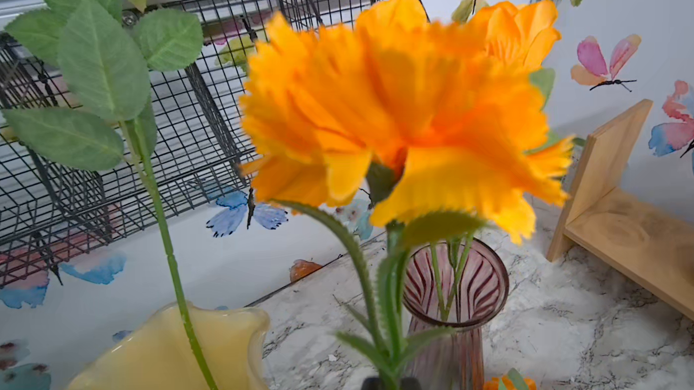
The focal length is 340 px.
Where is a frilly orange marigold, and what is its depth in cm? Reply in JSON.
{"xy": [401, 106], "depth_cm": 6.6}
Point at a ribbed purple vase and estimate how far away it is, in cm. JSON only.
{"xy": [460, 365], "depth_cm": 33.4}
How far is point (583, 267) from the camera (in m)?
0.558
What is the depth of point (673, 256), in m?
0.476
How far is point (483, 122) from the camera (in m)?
0.065
